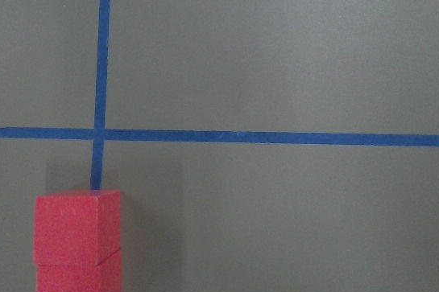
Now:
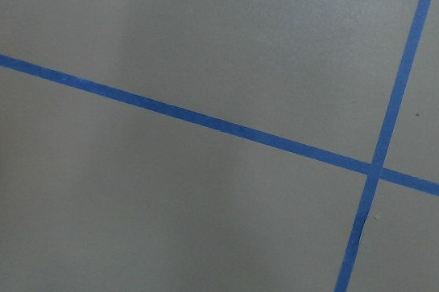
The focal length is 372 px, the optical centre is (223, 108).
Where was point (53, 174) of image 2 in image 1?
[237, 237]
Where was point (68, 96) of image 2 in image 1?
[229, 153]
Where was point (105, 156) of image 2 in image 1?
[285, 204]
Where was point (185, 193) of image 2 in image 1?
[380, 219]
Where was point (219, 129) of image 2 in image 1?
[393, 144]
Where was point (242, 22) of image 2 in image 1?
[381, 34]
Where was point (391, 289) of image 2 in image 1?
out of view
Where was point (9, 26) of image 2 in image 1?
[150, 99]
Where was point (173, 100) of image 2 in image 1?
[337, 128]
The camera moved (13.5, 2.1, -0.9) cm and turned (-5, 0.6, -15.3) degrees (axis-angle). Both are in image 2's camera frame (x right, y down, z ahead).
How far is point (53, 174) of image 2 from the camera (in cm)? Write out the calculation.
Match in image 1: (237, 237)
Lens distortion: small
With the camera's turn undone = (237, 237) rotated by (5, -0.6, 15.3) degrees = (203, 201)
Disparity in x = 203 - 53 = 150 px
Pixels from centre = 203 - 223 = -20 px
Depth = (focal length · move right - pixels from centre · move ahead) / disparity = (372 · 13.5 - (-20) · (-0.9)) / 150 = (5022 - 18) / 150 = 5004 / 150 = 33.4 cm
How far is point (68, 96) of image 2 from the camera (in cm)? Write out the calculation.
Match in image 1: (229, 153)
Lens distortion: small
With the camera's turn undone = (229, 153) rotated by (5, -0.6, 15.3) degrees = (217, 120)
Disparity in x = 217 - 68 = 149 px
Pixels from centre = 217 - 223 = -6 px
Depth = (focal length · move right - pixels from centre · move ahead) / disparity = (372 · 13.5 - (-6) · (-0.9)) / 149 = (5022 - 5.4) / 149 = 5016.6 / 149 = 33.7 cm
